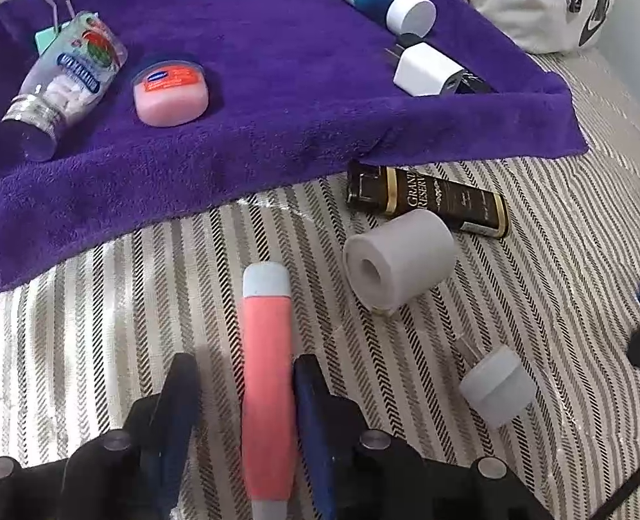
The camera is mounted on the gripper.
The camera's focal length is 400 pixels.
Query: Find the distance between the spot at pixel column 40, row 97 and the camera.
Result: About 12.8 centimetres from the camera.
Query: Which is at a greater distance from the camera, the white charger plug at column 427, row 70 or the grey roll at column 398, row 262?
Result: My answer is the white charger plug.
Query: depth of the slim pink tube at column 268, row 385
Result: That's 11.1 centimetres.
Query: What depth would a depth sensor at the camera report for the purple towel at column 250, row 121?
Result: Around 13.0 centimetres.
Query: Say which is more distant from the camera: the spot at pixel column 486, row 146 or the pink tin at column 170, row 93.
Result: Looks like the spot at pixel column 486, row 146.
